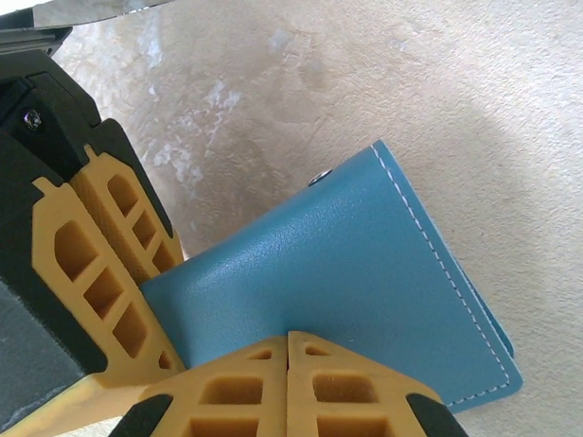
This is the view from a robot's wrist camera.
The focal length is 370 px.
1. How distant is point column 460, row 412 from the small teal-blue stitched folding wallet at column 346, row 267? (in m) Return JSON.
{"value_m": 0.062}
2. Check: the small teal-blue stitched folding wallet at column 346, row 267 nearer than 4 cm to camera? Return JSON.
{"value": false}
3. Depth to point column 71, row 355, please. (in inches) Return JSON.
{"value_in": 2.6}
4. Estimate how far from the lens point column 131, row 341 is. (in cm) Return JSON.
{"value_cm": 8.7}
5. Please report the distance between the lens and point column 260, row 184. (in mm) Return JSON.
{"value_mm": 137}
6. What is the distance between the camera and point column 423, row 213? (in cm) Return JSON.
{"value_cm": 7.6}
